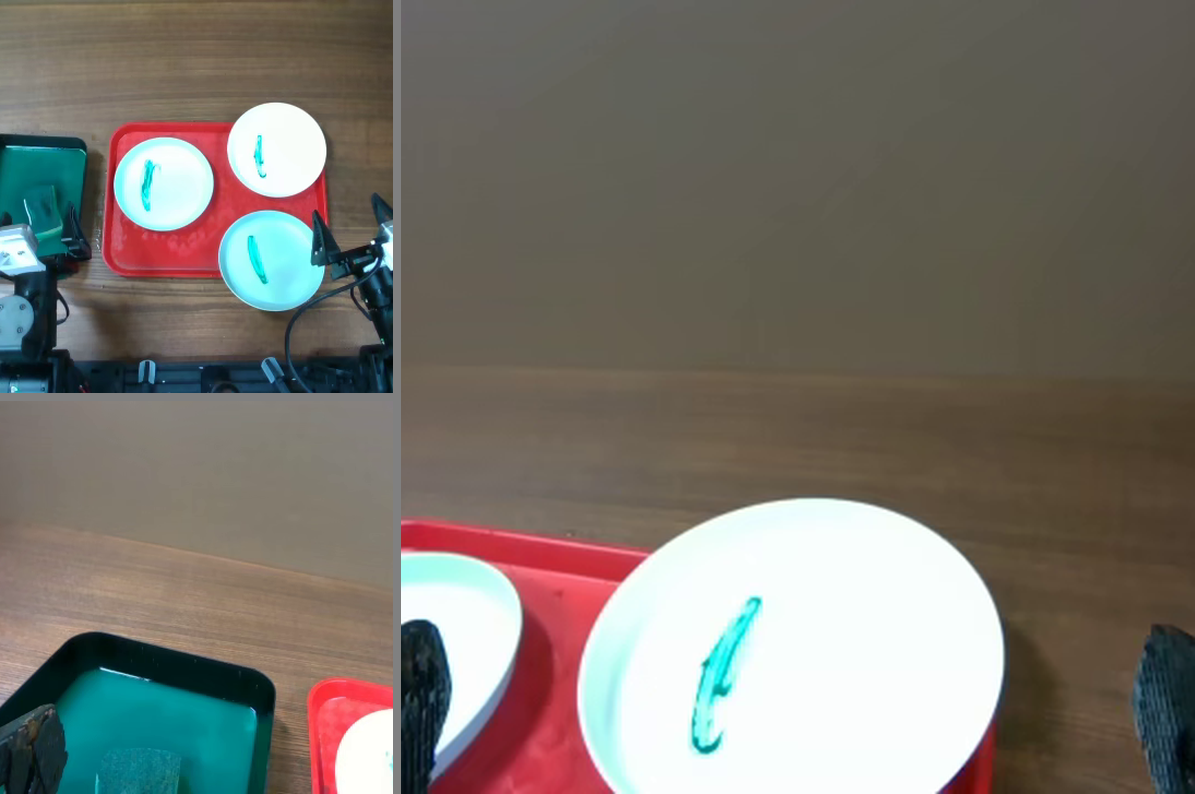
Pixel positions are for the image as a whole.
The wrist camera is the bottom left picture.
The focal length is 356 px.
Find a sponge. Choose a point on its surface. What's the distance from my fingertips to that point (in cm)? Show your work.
Where the fingertips would meet: at (239, 724), depth ≈ 9.5 cm
Sponge: at (142, 770), depth ≈ 22.7 cm
Ahead = object depth - fingertip depth = 22.7 - 9.5 = 13.2 cm
Right of the fingertips ≈ -6.4 cm
Down from the fingertips ≈ 7.7 cm
Distance = √(ahead² + right² + down²) = √(13.2² + (-6.4)² + 7.7²) = 16.6 cm
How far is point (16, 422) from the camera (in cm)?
54.4
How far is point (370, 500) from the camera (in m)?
0.556
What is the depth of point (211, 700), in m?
0.326
